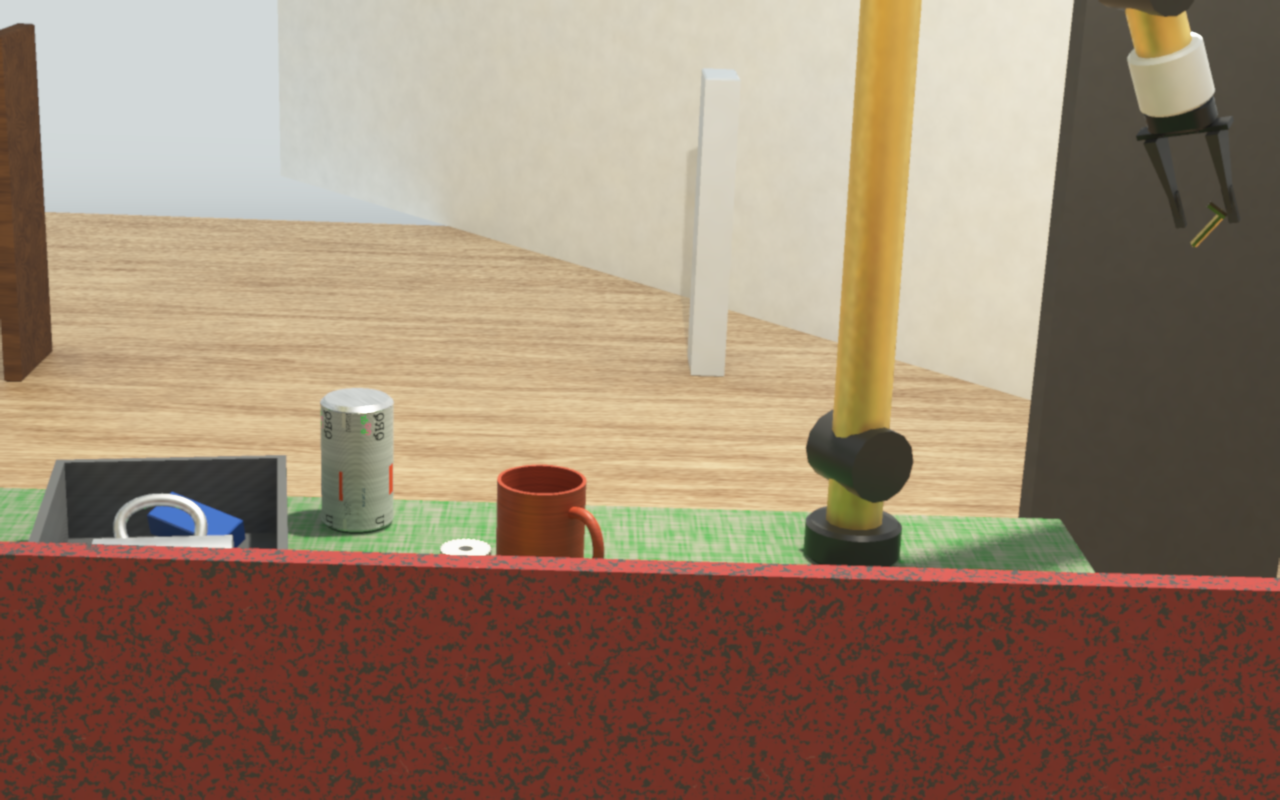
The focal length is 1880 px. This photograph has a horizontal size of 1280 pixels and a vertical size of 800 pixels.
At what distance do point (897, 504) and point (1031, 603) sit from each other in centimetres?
270.3

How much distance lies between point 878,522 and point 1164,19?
0.526 metres

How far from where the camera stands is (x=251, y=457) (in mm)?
1682

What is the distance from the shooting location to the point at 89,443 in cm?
395.6

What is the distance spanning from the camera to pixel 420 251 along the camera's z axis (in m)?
5.780

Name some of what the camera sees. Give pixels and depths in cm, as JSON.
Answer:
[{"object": "can", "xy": [356, 460], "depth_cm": 169.2}, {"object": "hex key", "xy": [1210, 225], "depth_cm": 181.4}]

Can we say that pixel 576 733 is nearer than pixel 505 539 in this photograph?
Yes

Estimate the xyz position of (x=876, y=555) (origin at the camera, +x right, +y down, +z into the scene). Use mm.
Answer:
(211, 139, 1673)

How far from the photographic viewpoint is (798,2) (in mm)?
4858

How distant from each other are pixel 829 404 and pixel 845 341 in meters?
2.806

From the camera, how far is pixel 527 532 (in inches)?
61.24

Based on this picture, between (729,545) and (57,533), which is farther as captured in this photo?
(729,545)

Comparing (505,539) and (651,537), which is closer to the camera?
(505,539)

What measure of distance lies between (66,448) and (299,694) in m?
2.972

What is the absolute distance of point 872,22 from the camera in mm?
1552

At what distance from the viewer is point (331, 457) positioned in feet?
5.570

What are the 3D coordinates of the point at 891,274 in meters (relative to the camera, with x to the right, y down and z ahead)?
(0.217, -0.108, 1.615)

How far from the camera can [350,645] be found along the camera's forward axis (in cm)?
111.1
